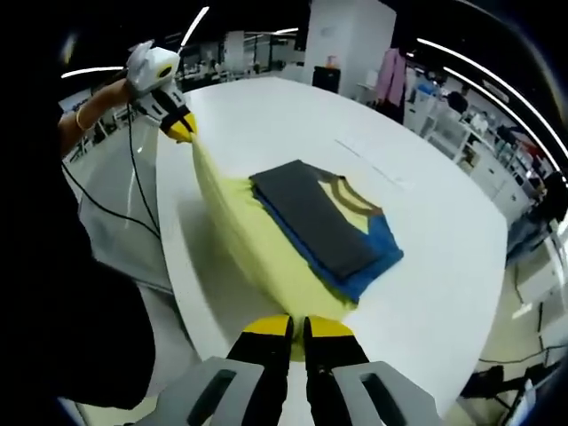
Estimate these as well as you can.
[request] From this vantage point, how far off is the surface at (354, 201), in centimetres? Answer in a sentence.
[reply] From the viewpoint of this photo, the surface at (354, 201) is 39.4 centimetres away.
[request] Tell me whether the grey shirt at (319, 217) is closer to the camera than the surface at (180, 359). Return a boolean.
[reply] False
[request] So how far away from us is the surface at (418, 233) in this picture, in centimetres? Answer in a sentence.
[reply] The surface at (418, 233) sits 36.5 centimetres from the camera.
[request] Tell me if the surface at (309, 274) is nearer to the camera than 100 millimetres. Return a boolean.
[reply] False
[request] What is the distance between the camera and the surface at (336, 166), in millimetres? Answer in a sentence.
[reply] Looking through the camera, the surface at (336, 166) is about 484 millimetres away.
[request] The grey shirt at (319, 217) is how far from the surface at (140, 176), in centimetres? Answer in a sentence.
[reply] The segment joining the surface at (140, 176) and the grey shirt at (319, 217) has a length of 47.0 centimetres.
